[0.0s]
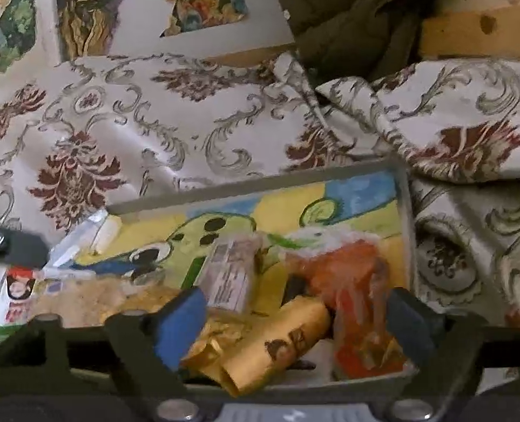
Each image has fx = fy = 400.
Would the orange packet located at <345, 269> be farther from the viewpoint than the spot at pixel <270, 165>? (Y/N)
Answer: N
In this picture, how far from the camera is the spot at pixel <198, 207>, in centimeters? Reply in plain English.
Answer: In this image, the depth of the spot at pixel <198, 207> is roughly 44.1 centimeters.
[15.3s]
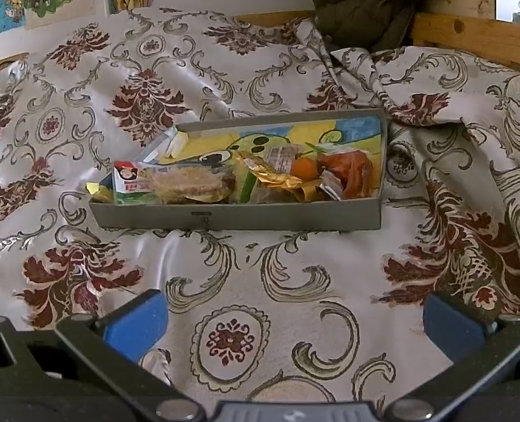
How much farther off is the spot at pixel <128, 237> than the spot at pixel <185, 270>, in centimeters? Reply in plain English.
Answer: Seen from the camera, the spot at pixel <128, 237> lies further off than the spot at pixel <185, 270> by about 5.9 centimeters.
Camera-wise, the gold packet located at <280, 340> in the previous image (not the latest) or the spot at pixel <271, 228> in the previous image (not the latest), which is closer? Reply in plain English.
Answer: Looking at the gold packet located at <280, 340> in the previous image (not the latest) and the spot at pixel <271, 228> in the previous image (not the latest), what sits nearer the lens is the gold packet located at <280, 340> in the previous image (not the latest).
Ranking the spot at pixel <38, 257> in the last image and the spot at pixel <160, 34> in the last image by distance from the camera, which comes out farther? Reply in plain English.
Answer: Of the spot at pixel <38, 257> in the last image and the spot at pixel <160, 34> in the last image, the one sitting further away is the spot at pixel <160, 34> in the last image.
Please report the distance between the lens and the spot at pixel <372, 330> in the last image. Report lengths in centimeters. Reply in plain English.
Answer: The camera is separated from the spot at pixel <372, 330> in the last image by 27.1 centimeters.
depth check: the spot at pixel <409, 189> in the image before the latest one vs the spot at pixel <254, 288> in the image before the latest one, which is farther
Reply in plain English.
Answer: Comparing the spot at pixel <254, 288> in the image before the latest one and the spot at pixel <409, 189> in the image before the latest one, the more distant object is the spot at pixel <409, 189> in the image before the latest one.
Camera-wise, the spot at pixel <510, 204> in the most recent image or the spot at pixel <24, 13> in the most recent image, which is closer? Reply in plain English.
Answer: Checking the spot at pixel <510, 204> in the most recent image against the spot at pixel <24, 13> in the most recent image, the one with less depth is the spot at pixel <510, 204> in the most recent image.
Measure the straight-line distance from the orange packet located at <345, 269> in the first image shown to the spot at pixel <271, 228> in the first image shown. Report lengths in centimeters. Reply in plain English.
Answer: A string stretched from the orange packet located at <345, 269> in the first image shown to the spot at pixel <271, 228> in the first image shown would measure 15.1 centimeters.
